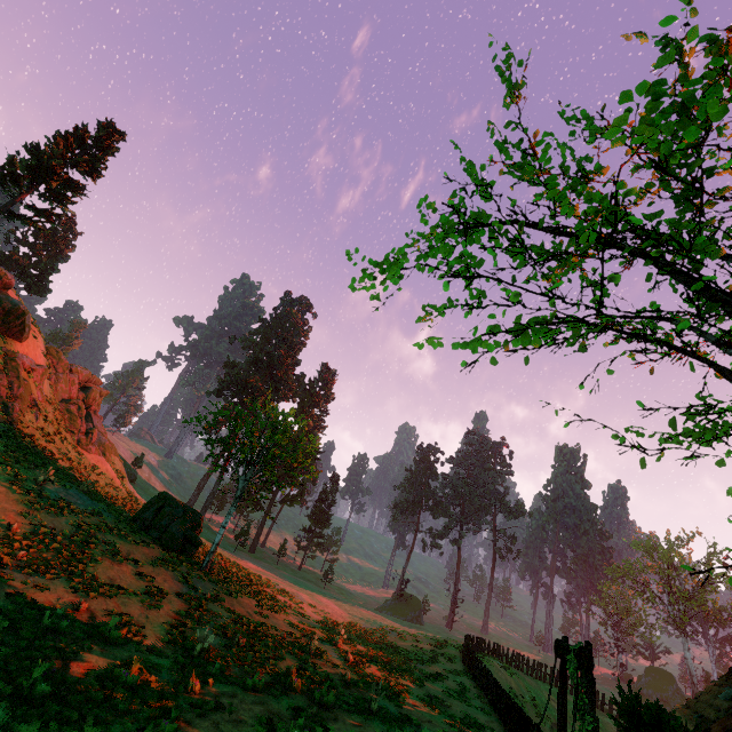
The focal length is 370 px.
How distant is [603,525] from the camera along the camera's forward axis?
254 feet

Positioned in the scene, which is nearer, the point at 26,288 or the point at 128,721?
the point at 128,721

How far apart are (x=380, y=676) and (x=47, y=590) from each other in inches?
512

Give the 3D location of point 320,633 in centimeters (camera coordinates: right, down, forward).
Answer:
(-246, 1454, 1992)

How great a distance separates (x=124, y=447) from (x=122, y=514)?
195ft

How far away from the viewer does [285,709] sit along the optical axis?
376 inches

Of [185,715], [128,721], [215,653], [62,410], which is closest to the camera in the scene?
[128,721]

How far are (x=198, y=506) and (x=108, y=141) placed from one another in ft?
224

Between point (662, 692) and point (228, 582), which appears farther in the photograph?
point (662, 692)

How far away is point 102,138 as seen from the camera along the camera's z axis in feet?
99.1

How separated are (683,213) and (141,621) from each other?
57.4 ft

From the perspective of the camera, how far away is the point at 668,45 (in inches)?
320

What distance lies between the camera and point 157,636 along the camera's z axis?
10859mm

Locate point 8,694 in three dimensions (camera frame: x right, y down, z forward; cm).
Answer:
(-610, 561, 625)

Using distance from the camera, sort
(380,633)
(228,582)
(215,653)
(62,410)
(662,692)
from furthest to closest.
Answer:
1. (662,692)
2. (380,633)
3. (62,410)
4. (228,582)
5. (215,653)

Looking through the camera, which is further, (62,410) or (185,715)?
(62,410)

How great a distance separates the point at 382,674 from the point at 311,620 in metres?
12.3

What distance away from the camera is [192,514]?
68.5ft

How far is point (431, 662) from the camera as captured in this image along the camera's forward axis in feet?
78.2

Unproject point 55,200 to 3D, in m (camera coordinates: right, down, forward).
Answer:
(-24.49, -13.03, 28.86)

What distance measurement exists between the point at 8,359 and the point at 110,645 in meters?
20.2

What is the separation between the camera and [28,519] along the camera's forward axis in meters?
13.5

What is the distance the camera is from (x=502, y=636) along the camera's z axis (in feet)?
225
